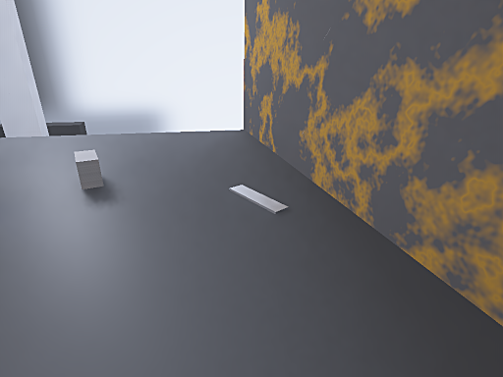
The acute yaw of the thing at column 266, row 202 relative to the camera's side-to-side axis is 50 deg.
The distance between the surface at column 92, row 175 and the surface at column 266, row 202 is 26.1 cm.
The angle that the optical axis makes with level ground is 22 deg.
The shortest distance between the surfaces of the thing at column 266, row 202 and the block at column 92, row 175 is 19.3 cm.
